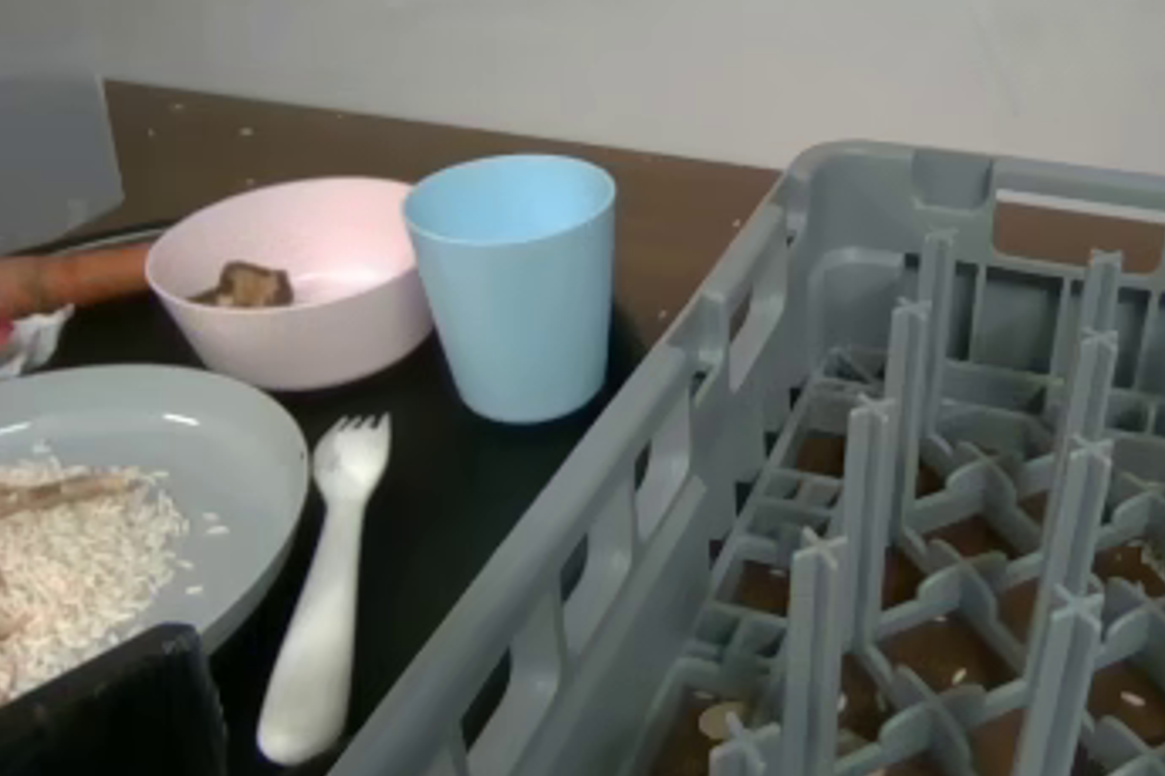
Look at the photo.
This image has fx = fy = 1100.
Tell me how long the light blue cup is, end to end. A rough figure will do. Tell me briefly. Roughly 0.10 meters at its longest.
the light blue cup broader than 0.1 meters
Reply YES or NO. NO
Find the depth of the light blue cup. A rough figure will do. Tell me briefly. That's 0.44 meters.
